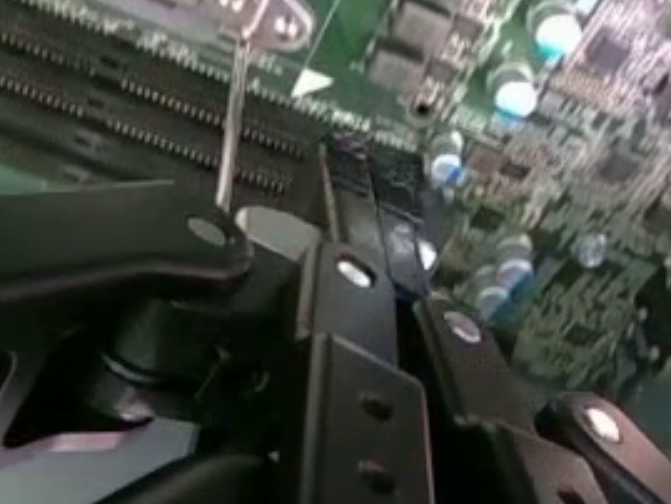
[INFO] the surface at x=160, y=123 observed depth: 20.5 cm.
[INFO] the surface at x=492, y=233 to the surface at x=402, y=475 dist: 14.4 cm.
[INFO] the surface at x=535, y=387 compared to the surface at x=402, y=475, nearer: The surface at x=402, y=475.
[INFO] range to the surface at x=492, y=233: 22.3 cm.
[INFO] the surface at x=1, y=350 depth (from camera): 9.0 cm.
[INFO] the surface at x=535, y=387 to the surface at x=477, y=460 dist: 15.7 cm.
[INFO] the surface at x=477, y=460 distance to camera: 9.9 cm.
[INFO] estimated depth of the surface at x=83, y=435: 10.4 cm.
